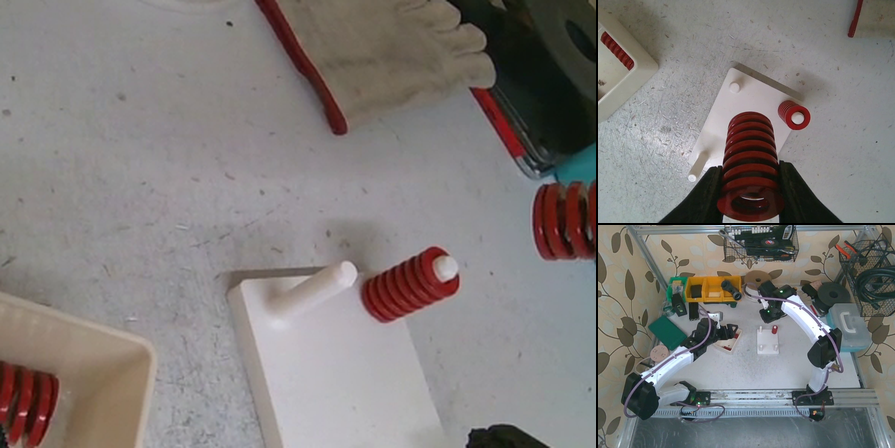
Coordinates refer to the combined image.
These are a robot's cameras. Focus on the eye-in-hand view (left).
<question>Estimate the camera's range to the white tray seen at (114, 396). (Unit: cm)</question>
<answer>About 21.9 centimeters.</answer>
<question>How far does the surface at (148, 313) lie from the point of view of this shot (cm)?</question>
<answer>About 29.6 centimeters from the camera.</answer>
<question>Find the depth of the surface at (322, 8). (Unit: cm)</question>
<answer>I'd say 49.6 centimeters.</answer>
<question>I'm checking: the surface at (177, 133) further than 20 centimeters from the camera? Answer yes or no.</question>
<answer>Yes.</answer>
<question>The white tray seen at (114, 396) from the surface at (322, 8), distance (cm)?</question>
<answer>My estimate is 37.9 centimeters.</answer>
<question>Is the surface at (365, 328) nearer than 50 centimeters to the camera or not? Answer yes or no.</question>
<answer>Yes.</answer>
